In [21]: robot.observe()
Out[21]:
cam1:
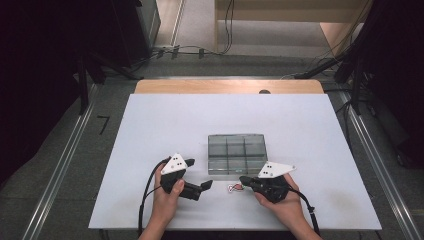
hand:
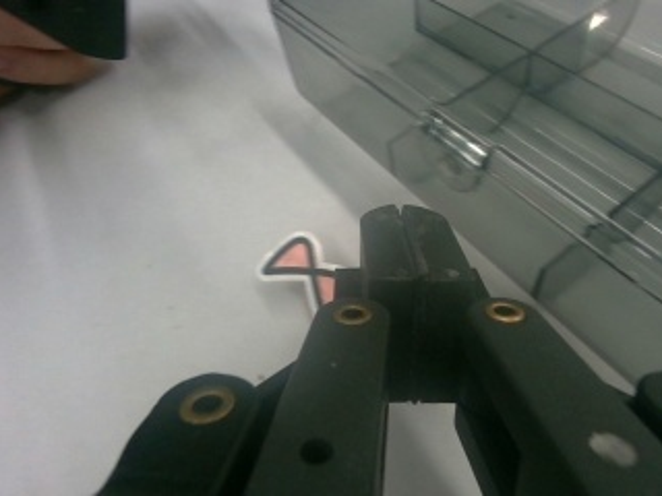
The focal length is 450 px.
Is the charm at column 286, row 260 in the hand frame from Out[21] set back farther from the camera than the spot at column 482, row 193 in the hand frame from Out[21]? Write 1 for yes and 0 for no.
1
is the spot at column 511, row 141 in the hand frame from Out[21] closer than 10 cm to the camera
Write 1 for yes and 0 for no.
0
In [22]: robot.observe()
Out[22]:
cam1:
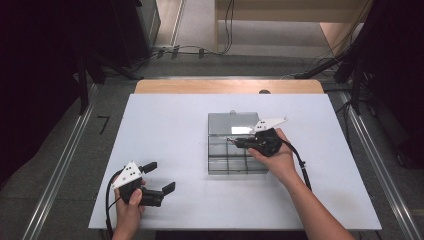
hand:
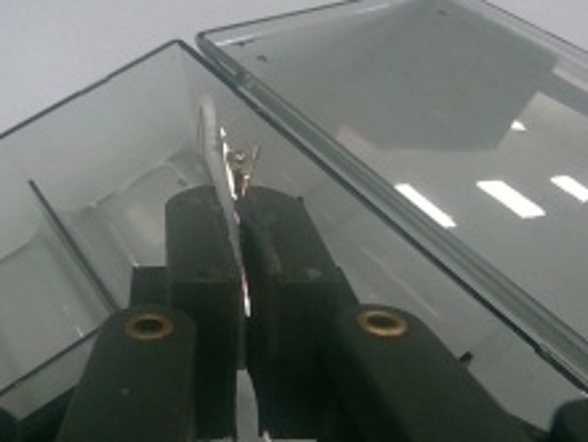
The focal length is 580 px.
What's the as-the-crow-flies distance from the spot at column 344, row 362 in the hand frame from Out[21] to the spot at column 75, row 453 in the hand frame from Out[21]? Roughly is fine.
about 10 cm
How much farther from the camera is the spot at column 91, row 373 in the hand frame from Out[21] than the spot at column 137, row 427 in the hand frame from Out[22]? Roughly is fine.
8 cm
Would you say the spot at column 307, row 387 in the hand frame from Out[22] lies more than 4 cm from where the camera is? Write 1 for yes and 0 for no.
1
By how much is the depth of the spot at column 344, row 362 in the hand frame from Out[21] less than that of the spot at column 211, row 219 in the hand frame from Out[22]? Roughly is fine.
4 cm
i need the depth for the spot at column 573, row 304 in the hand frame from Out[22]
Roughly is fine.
about 17 cm
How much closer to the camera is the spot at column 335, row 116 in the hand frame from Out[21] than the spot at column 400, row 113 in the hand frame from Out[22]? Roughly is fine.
6 cm
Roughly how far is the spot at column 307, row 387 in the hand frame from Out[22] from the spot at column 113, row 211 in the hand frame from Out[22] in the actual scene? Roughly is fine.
about 13 cm
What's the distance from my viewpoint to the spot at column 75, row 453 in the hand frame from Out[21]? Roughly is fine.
about 13 cm
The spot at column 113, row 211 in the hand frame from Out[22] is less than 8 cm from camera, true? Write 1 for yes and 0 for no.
0
